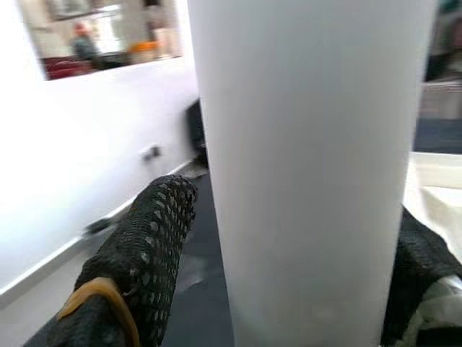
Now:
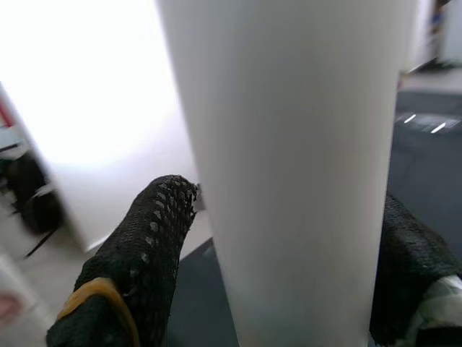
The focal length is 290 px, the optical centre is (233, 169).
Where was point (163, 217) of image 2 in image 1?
on the gripper
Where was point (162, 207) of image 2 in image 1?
on the gripper
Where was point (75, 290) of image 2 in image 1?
on the gripper
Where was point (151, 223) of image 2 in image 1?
on the gripper
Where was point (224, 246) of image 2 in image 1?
moved
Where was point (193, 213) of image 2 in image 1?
on the gripper
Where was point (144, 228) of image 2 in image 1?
on the gripper
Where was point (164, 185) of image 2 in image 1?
on the gripper
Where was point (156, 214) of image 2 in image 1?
on the gripper
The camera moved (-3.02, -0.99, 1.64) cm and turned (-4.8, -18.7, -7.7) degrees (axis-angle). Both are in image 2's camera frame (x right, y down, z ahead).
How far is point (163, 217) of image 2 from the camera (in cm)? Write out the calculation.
Same point in image 1: it moves with the camera, so can't triangulate
Depth ≈ 7.3 cm
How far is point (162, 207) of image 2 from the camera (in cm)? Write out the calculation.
Same point in image 1: it moves with the camera, so can't triangulate
Depth ≈ 7.6 cm
